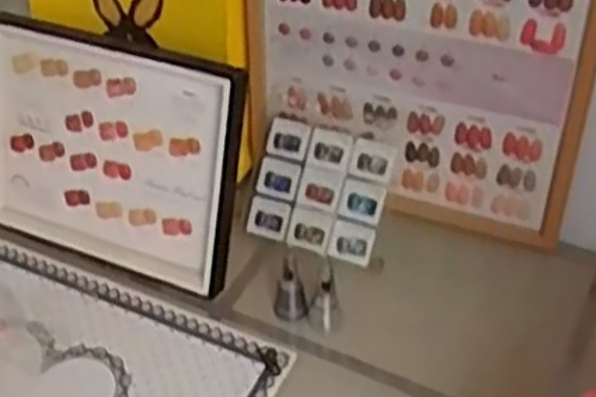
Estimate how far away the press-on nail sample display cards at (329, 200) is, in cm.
91.8
